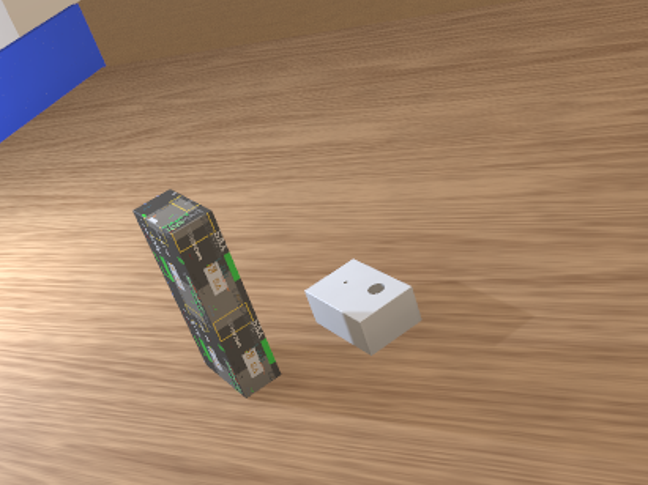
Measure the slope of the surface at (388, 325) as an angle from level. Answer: About 90°.
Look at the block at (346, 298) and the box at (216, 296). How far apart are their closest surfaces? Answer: About 7 centimeters.
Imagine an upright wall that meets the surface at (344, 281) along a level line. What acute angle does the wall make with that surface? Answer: About 90°.
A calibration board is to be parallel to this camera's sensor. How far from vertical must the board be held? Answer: About 29°.
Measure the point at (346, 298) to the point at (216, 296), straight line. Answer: About 13 centimeters.
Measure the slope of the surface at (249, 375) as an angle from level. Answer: About 90°.
